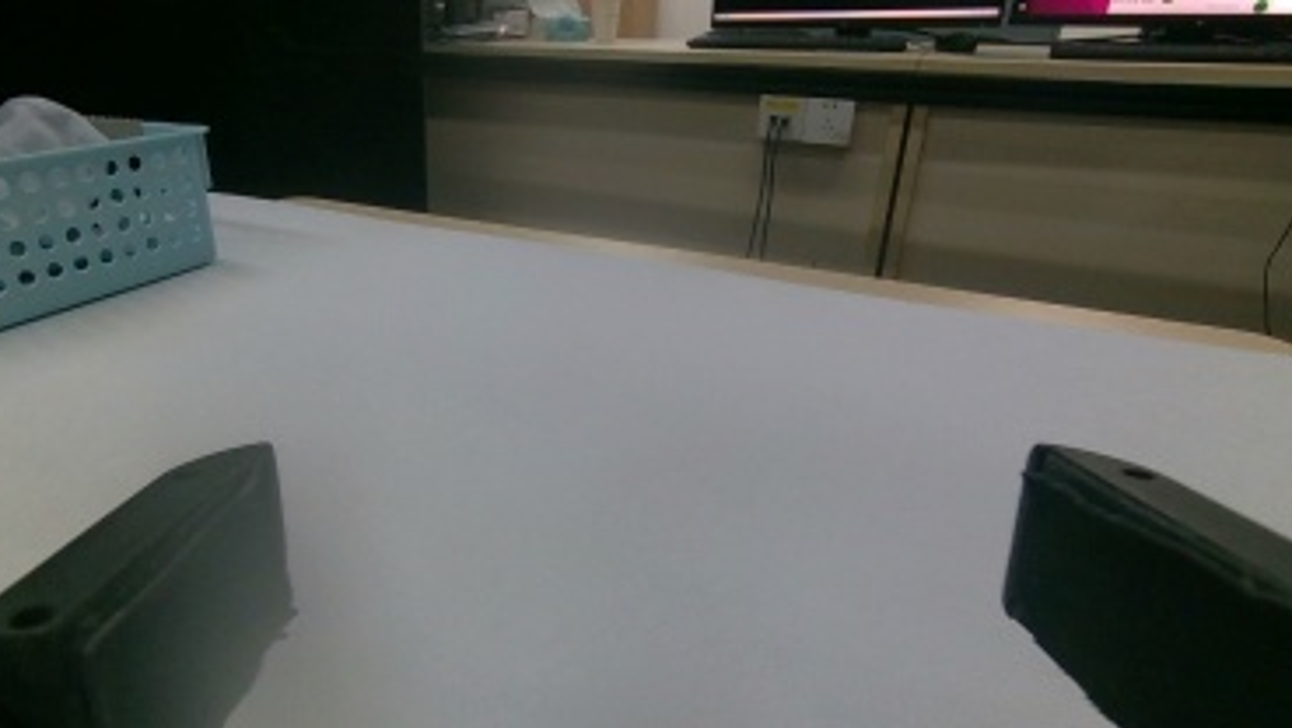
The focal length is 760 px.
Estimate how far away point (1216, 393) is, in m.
0.331
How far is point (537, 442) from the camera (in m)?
0.293
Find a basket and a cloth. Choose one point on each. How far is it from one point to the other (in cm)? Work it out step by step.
Basket: pixel (15, 218), depth ~ 38.2 cm
Cloth: pixel (33, 120), depth ~ 47.4 cm
Difference in the image plane ~ 10.3 cm
Depth difference = 47.4 - 38.2 = 9.2 cm
Straight-line distance = sqrt(difference in the image plane**2 + depth difference**2) = sqrt(10.3**2 + 9.2**2) = 13.8 cm
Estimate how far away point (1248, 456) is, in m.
0.285
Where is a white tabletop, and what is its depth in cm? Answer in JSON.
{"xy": [624, 435], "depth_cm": 29.9}
